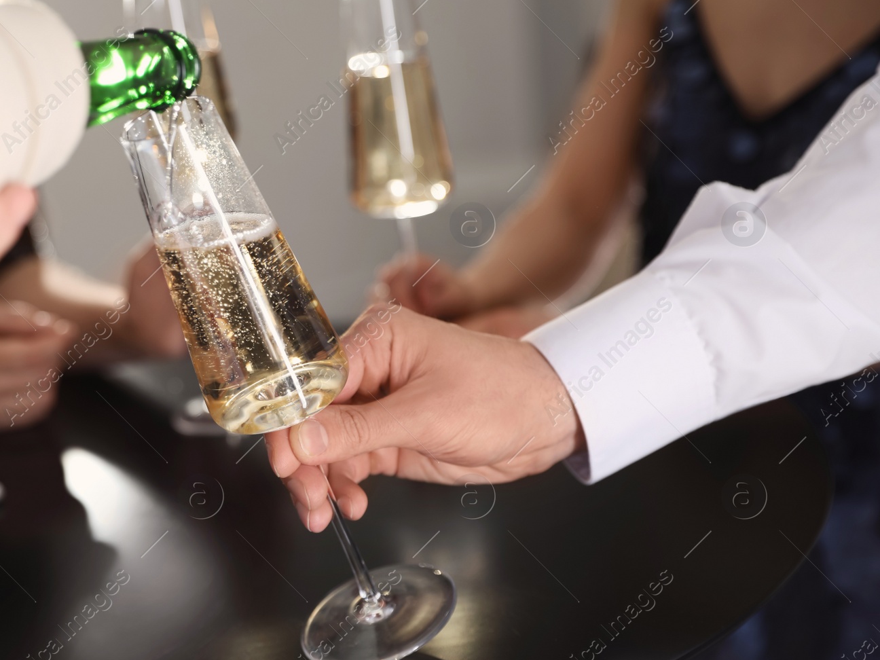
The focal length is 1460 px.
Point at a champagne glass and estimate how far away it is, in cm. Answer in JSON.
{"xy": [265, 354], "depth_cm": 53.5}
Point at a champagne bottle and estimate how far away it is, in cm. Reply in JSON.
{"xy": [139, 72], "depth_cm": 57.9}
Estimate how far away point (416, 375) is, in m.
0.60
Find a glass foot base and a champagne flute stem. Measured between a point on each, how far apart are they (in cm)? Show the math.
Glass foot base: at (380, 622), depth ≈ 57.1 cm
Champagne flute stem: at (353, 556), depth ≈ 57.7 cm
Difference across the image ≈ 2.7 cm
Depth difference = 57.7 - 57.1 = 0.6 cm
Distance = √(difference across the image² + depth difference²) = √(2.7² + 0.6²) = 2.8 cm
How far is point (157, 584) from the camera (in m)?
0.63
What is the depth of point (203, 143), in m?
0.54
